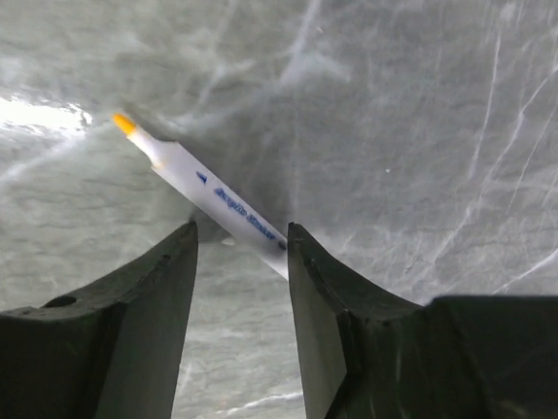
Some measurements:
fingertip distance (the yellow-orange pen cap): 0.058 metres
